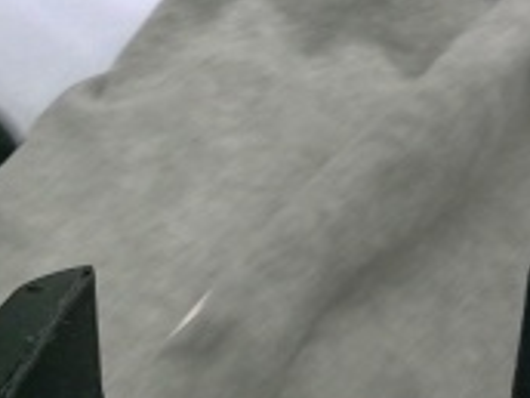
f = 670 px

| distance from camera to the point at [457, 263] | 162 mm |
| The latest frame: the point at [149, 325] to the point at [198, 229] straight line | 31 mm |
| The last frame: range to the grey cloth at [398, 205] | 156 mm |
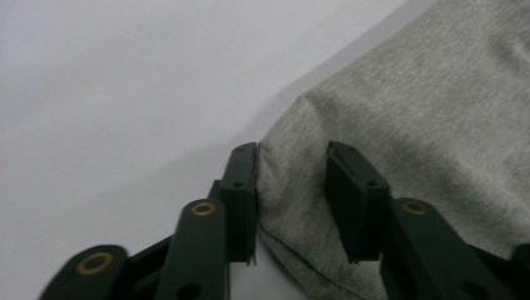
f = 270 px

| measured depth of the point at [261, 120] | 122 mm |
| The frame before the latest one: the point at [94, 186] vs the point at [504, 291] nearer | the point at [504, 291] |
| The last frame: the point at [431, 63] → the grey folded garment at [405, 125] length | 40 mm |
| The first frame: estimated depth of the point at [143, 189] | 187 mm |
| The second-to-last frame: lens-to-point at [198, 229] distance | 178 mm |
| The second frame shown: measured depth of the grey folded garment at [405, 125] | 97 mm |
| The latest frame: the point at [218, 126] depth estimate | 118 mm |
